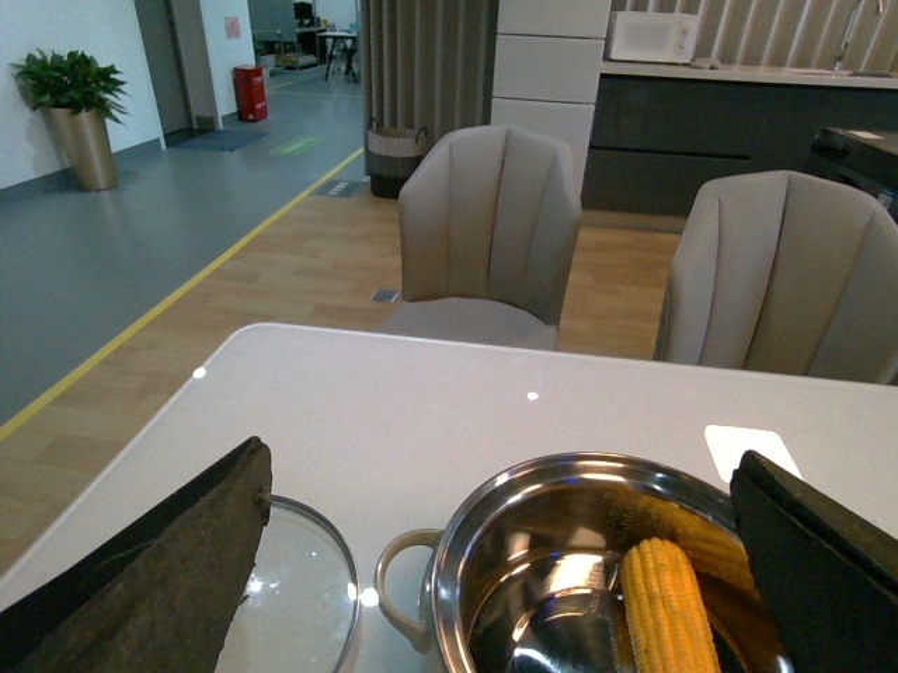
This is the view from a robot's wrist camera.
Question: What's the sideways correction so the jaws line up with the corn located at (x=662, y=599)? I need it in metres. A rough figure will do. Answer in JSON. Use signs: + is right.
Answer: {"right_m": 0.13}

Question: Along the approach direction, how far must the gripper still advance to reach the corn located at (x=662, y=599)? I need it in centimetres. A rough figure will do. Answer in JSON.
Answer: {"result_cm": 16}

